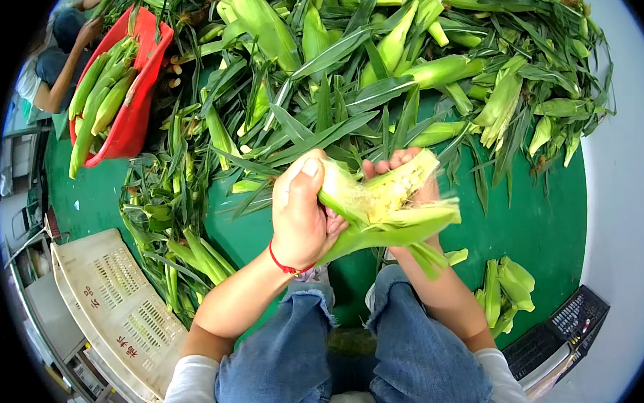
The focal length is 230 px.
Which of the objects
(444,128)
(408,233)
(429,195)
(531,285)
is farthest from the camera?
(531,285)

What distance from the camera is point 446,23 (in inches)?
12.10

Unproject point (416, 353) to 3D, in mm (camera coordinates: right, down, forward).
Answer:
(102, 173, 193)

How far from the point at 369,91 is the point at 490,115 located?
28.7cm

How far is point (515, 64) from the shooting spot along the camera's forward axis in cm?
27.9

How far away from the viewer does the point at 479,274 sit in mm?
526

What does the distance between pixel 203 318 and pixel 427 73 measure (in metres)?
0.552

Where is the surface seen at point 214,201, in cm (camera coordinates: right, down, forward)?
(-28.8, 0.2, 55.3)

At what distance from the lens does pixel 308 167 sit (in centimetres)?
16.4

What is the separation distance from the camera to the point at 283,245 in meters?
0.192

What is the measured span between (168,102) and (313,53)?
0.420 meters

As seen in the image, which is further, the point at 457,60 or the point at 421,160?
the point at 457,60

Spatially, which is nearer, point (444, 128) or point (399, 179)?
point (399, 179)

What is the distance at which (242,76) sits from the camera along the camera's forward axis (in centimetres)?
42.7

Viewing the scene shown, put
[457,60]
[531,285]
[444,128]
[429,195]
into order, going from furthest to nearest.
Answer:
[531,285] > [444,128] > [457,60] > [429,195]

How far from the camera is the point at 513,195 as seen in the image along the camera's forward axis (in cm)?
47.9

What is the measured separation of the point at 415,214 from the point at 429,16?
395 mm

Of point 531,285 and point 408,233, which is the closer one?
point 408,233

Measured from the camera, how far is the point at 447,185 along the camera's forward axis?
0.482m

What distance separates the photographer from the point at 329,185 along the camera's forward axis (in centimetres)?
16.9

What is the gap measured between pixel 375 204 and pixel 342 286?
16.95 inches

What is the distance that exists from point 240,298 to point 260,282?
0.042m

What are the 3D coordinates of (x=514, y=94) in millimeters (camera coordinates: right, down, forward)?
(416, -237, 311)
